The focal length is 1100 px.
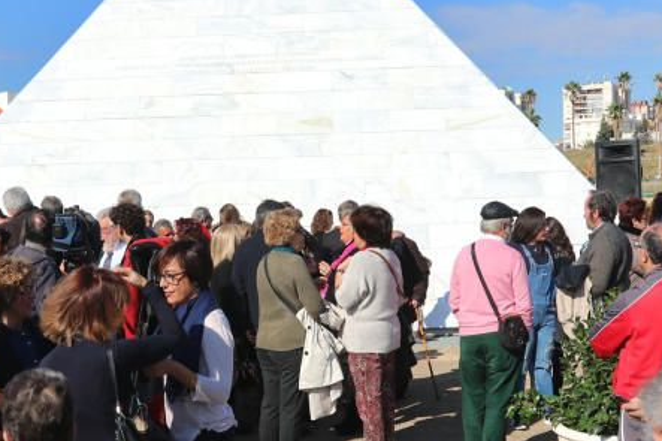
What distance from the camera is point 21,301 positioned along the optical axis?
4.15 m

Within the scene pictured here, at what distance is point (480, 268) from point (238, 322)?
1.57m

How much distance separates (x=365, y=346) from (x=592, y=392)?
124cm

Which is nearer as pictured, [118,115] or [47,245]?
[47,245]

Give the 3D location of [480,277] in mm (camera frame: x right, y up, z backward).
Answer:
(829, -322, -6246)

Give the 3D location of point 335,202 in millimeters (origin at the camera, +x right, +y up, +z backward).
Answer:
(47, 228, -14500)

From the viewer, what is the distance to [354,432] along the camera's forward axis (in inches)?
300

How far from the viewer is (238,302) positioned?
673 centimetres

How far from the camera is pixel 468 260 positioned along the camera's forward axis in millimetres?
6313

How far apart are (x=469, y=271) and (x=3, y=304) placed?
9.89ft

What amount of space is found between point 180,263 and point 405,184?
33.5ft

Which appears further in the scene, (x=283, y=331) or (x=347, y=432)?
(x=347, y=432)

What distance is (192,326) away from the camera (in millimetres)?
4416

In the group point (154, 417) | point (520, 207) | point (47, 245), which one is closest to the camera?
point (154, 417)

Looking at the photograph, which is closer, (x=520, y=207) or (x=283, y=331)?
(x=283, y=331)

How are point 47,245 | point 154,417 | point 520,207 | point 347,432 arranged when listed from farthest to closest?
point 520,207 > point 347,432 > point 47,245 > point 154,417

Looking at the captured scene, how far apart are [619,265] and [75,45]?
9.84 m

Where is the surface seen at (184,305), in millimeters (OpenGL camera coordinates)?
(-605, -351, -4489)

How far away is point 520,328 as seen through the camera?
20.4 feet

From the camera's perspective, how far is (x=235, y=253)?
6.81 metres

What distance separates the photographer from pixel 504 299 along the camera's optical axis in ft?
20.4

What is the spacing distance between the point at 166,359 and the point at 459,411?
14.9 feet

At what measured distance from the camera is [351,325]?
6113 millimetres
